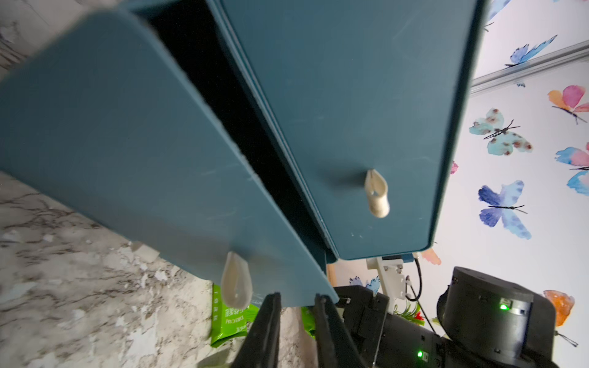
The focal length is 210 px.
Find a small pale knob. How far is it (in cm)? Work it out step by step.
Pixel: (375, 183)
Edge pixels: (372, 169), (383, 217)
Size in the image = sqrt((383 - 372)**2 + (217 - 169)**2) = 49 px
Actual size ~ 2.3 cm
Depth = focal length * actual size / size in the image = 210 * 2.3 / 49 = 9.9 cm
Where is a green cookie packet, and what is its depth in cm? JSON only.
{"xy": [230, 318], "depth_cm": 23.3}
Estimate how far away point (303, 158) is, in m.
0.10
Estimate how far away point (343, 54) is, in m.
0.07
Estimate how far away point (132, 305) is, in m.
0.16
